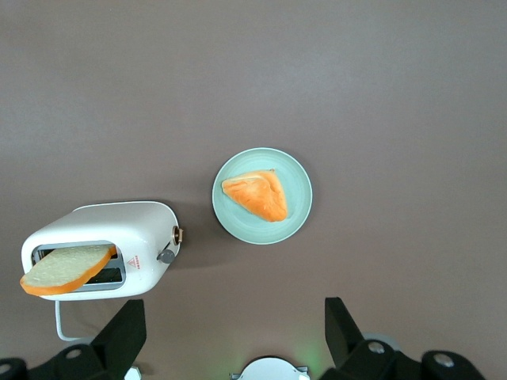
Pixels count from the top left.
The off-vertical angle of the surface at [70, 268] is 10 degrees.
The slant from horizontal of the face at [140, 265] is 4 degrees.
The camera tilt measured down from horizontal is 78 degrees.
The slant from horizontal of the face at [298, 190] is 10 degrees.
